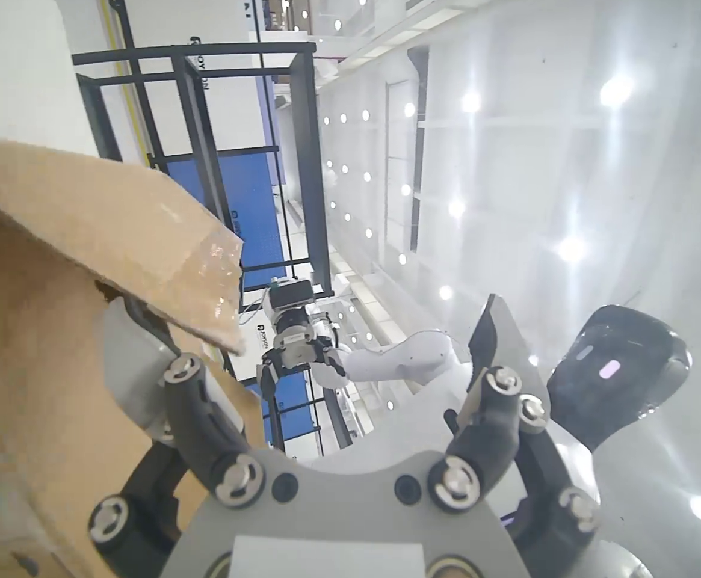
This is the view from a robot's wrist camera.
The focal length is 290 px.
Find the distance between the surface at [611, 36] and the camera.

311.0 cm

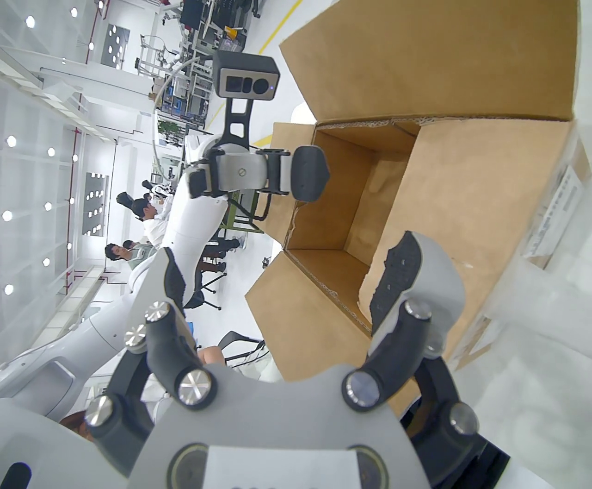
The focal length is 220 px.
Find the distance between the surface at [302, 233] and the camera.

43.1 cm

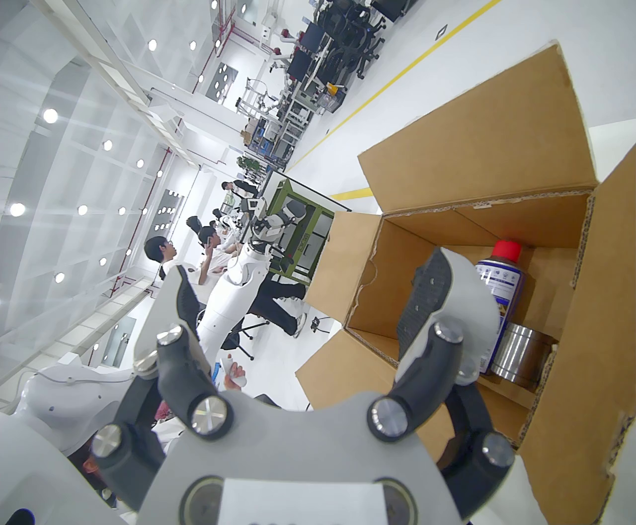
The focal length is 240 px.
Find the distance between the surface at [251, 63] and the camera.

588.3 cm

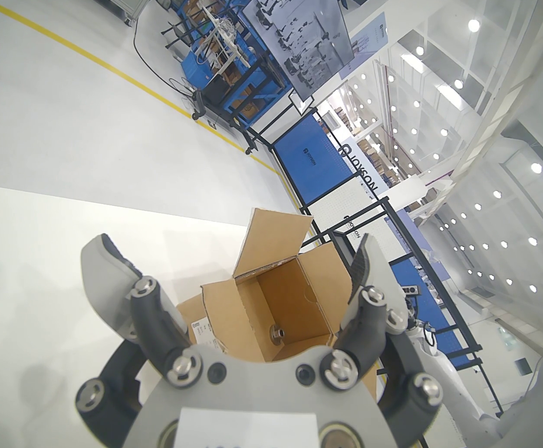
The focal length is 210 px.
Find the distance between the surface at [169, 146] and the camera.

174.6 cm

